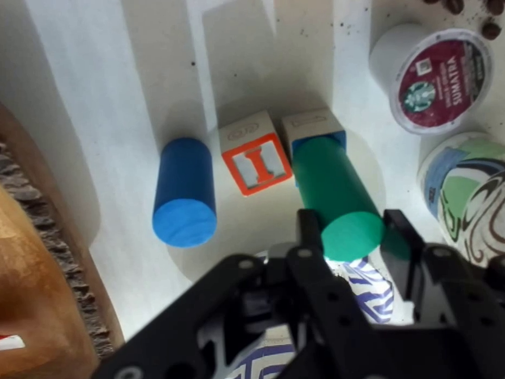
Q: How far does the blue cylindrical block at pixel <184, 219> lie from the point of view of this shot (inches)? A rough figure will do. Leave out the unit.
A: 7
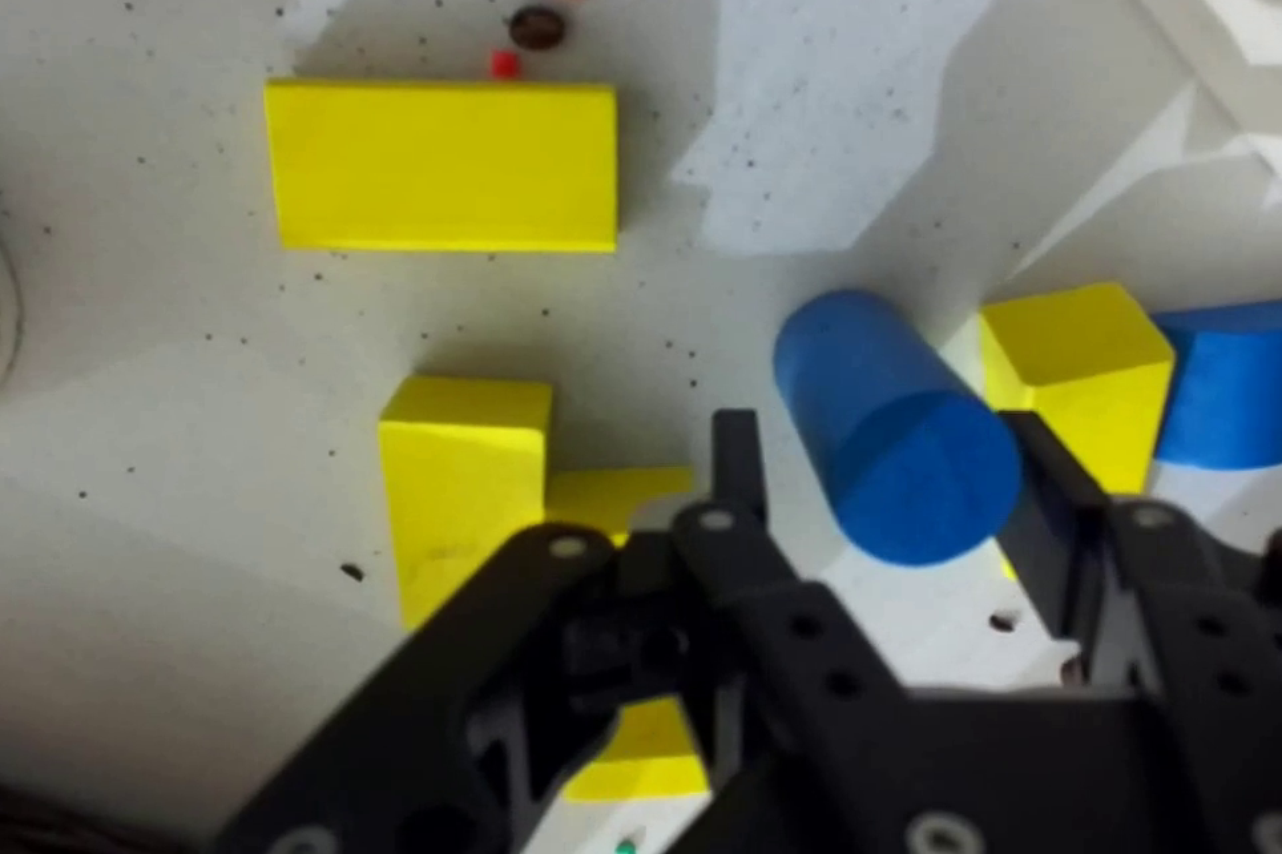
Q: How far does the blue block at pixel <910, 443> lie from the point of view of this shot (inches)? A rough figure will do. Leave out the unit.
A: 6
